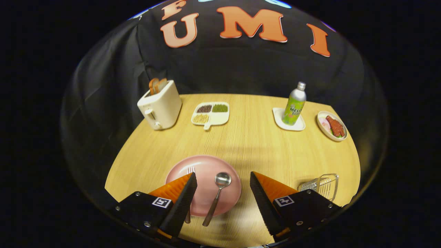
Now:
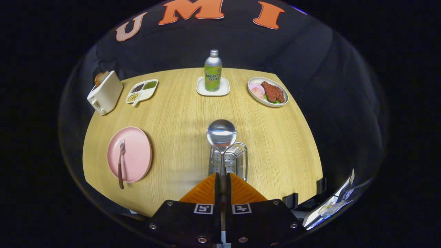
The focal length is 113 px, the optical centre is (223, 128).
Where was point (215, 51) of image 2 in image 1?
[303, 85]
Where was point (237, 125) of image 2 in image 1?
[316, 160]
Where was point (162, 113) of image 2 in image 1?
[244, 143]
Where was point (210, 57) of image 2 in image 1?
[297, 90]
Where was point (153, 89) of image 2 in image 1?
[226, 113]
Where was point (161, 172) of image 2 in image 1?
[244, 207]
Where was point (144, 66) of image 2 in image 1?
[204, 86]
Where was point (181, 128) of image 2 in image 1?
[269, 163]
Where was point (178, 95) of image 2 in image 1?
[257, 126]
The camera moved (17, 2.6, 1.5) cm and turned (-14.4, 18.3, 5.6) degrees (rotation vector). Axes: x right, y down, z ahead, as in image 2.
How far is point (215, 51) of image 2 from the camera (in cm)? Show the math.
Same point in image 1: (303, 85)
Lens distortion: too large to triangulate
Depth by eye ≈ 26.7 cm
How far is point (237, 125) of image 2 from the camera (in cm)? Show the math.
Same point in image 1: (316, 160)
Lens distortion: too large to triangulate
Depth by eye ≈ 35.5 cm
